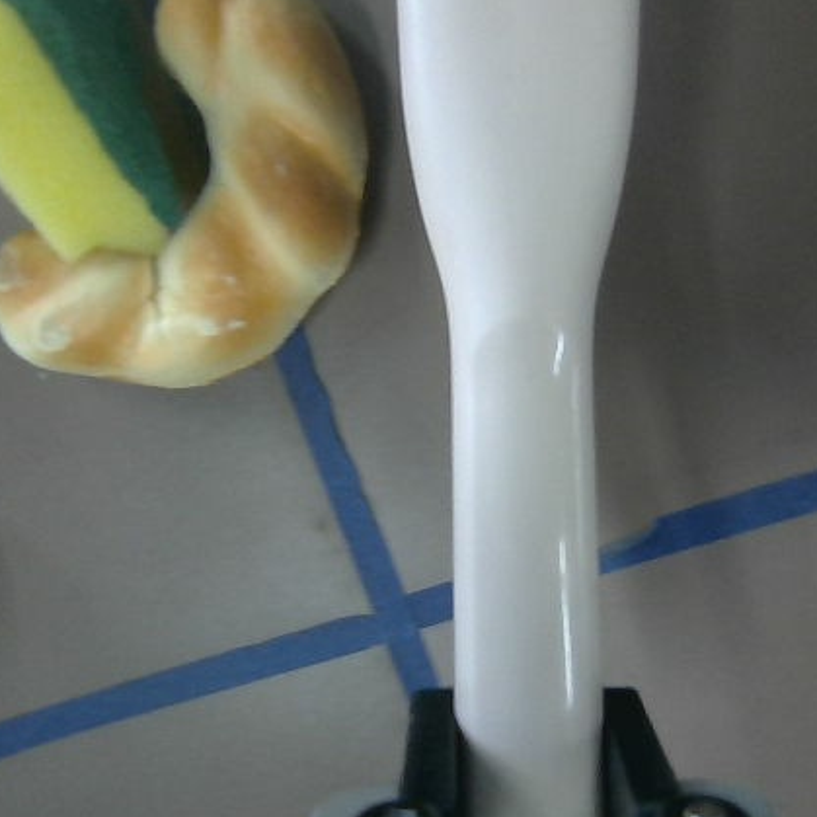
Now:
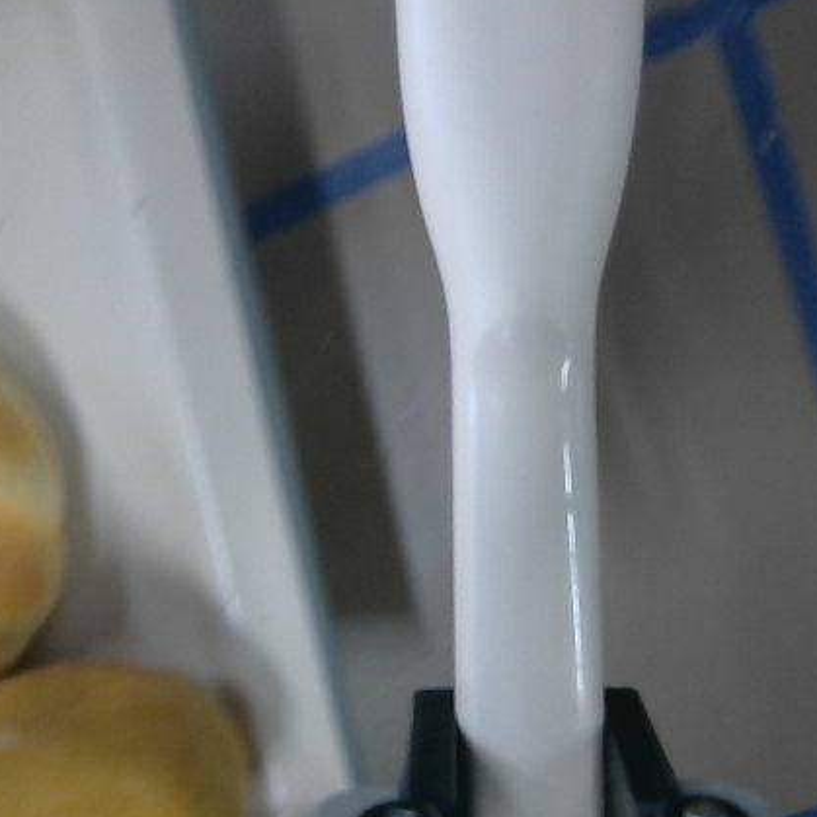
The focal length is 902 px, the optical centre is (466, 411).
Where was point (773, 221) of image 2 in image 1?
hidden
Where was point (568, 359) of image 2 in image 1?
moved
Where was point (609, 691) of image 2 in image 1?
on the gripper
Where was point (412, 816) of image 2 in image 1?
on the gripper
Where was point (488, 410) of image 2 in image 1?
moved
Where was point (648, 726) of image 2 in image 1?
on the gripper
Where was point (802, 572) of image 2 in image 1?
out of view
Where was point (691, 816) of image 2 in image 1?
on the gripper
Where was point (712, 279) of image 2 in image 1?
out of view
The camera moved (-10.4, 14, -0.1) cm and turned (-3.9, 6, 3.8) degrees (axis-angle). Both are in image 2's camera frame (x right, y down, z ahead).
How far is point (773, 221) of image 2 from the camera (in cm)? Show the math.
Match in image 1: hidden, so can't triangulate
Estimated depth ≈ 24.5 cm
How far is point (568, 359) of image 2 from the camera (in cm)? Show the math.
Match in image 1: it moved, so can't triangulate
Estimated depth ≈ 14.0 cm
